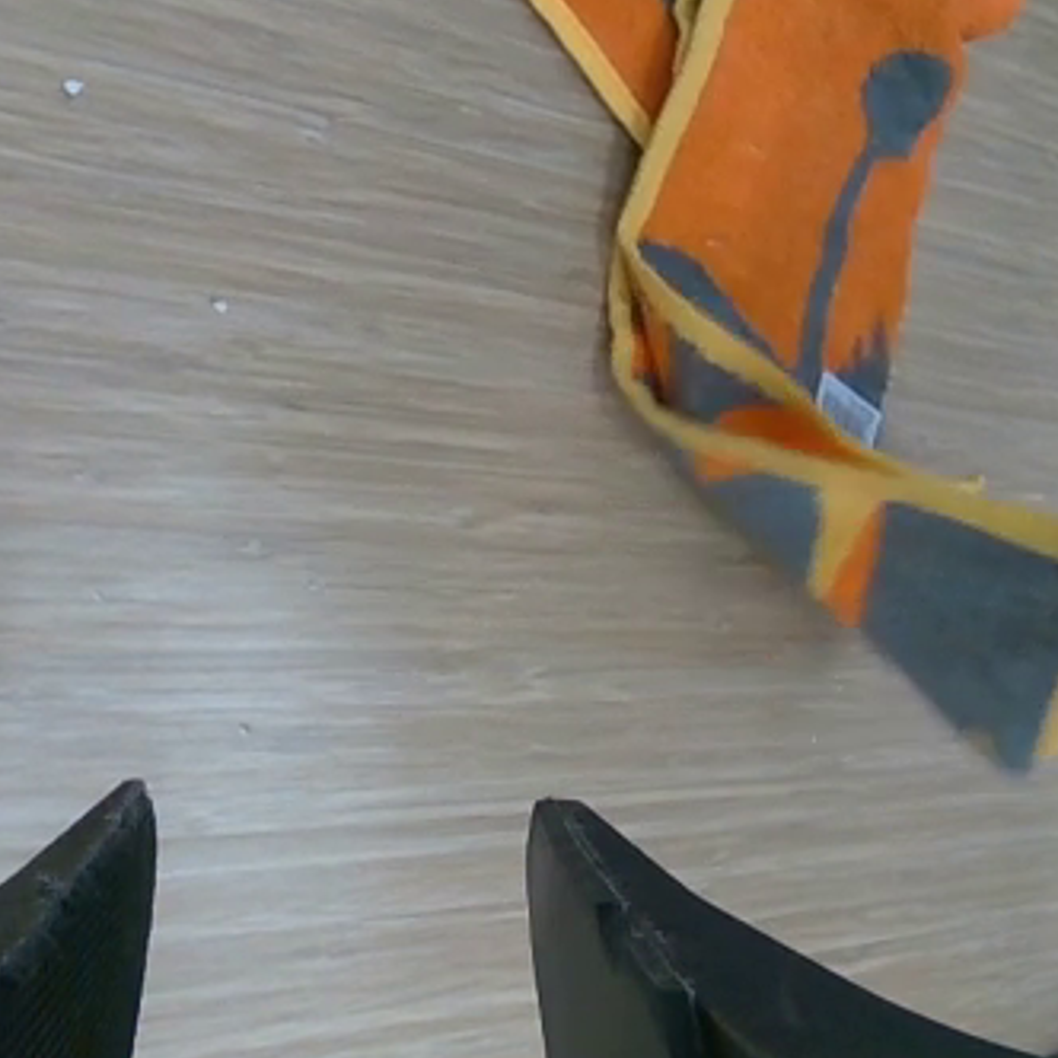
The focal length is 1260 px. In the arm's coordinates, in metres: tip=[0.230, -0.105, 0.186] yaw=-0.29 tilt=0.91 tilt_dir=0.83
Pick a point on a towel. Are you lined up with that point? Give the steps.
Towel: at (782, 65)
Going straight down, the gripper lands at: (2, 679)
Offset right in the picture ≈ 0.225 m
Offset up in the picture ≈ 0.177 m
Picture right, in the arm's axes = (cos(yaw), sin(yaw)) = (cos(-0.29), sin(-0.29)) = (0.958, -0.286)
Picture up, in the arm's axes = (-sin(yaw), cos(yaw)) = (0.286, 0.958)
Move = offset right * picture right + offset up * picture up = 0.225 * (0.958, -0.286) + 0.177 * (0.286, 0.958) = (0.266, 0.105) m
New position = tip + move = (0.230, -0.105) + (0.266, 0.105) = (0.496, 0.000) m
Distance to move = sqrt(0.266^2 + 0.105^2) = 0.286 m
Lined up (within 0.02 m)? 0.286 >= 0.02, so no
